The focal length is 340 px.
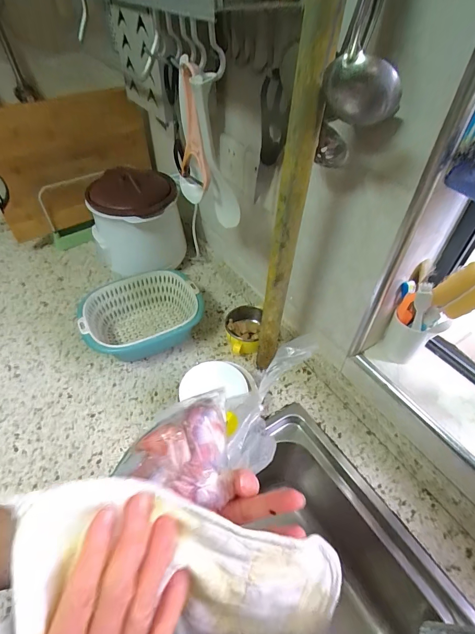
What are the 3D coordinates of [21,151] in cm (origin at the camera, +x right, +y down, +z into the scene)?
(-47.7, -36.6, 75.6)

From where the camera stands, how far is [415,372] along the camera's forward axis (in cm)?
56.0

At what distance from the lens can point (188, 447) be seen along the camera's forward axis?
25.9cm

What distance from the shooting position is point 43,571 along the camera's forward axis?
0.209 meters

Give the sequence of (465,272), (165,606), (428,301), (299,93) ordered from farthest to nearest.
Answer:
(428,301) → (465,272) → (299,93) → (165,606)

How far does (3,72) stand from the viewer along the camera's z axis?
0.754 m

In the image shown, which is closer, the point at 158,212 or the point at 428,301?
the point at 428,301

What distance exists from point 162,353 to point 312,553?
506 mm

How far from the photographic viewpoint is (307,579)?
0.251m

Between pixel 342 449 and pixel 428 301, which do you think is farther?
pixel 342 449

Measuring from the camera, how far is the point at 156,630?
21.6cm

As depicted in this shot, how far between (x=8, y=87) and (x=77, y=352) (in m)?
0.644

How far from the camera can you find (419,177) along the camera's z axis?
0.367 metres

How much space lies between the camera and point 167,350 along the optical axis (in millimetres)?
704

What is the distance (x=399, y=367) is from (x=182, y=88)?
521mm

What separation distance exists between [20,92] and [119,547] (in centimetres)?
97.9

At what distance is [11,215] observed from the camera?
840 mm

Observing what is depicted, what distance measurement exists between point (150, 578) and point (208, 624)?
0.286 ft

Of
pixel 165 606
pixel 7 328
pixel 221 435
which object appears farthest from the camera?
pixel 7 328

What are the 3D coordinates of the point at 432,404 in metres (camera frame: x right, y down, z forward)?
(0.305, 0.136, 0.534)

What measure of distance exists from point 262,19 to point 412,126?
0.259 meters

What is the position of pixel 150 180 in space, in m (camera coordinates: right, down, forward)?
(-0.201, -0.314, 0.791)
